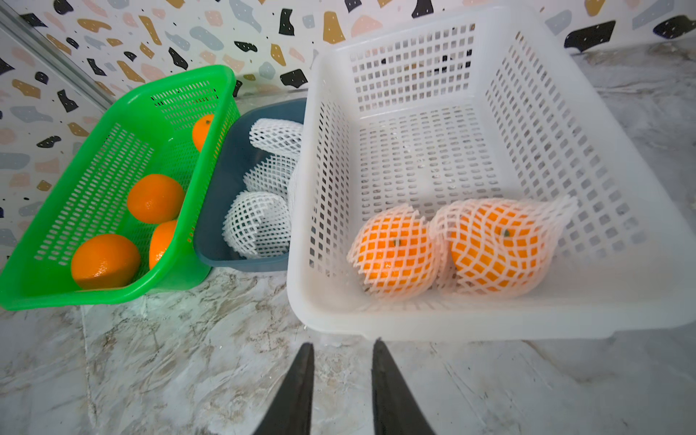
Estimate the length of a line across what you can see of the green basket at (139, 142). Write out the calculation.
True size ≈ 34.4 cm
Edge pixels: (83, 303), (232, 72)
Size in the image = √((232 − 83)² + (303 − 72)²) = 275 px
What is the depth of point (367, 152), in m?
0.370
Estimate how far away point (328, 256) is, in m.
0.245
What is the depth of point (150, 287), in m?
0.247
